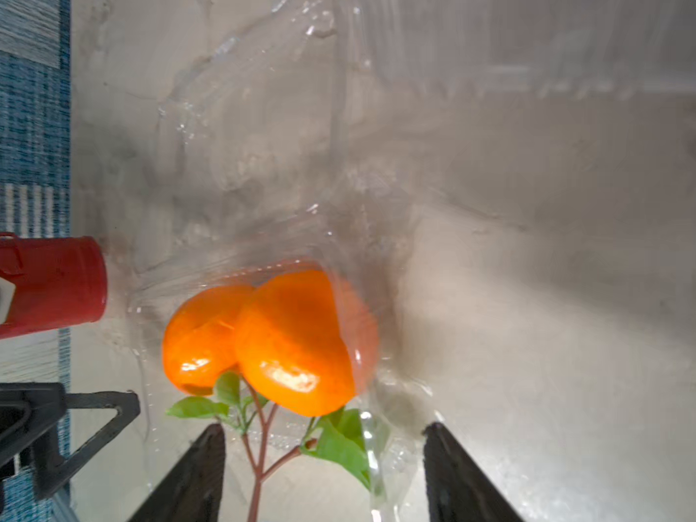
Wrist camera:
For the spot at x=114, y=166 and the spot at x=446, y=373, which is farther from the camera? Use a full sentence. Looking at the spot at x=114, y=166 and the spot at x=446, y=373, the one further back is the spot at x=114, y=166.
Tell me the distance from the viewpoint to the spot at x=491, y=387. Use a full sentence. The spot at x=491, y=387 lies at roughly 149 mm from the camera.
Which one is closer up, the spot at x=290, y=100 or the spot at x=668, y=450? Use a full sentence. Of the spot at x=290, y=100 and the spot at x=668, y=450, nearest the camera position is the spot at x=668, y=450.
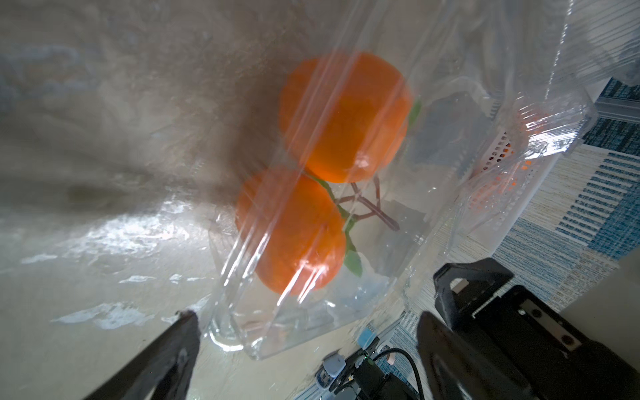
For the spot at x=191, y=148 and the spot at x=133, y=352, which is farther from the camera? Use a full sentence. Looking at the spot at x=191, y=148 and the spot at x=133, y=352, the one further back is the spot at x=133, y=352.
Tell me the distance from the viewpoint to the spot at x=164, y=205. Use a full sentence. The spot at x=164, y=205 lies at roughly 109 mm from the camera.
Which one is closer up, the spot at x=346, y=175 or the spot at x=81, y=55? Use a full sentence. Of the spot at x=346, y=175 and the spot at x=81, y=55, nearest the camera position is the spot at x=81, y=55.
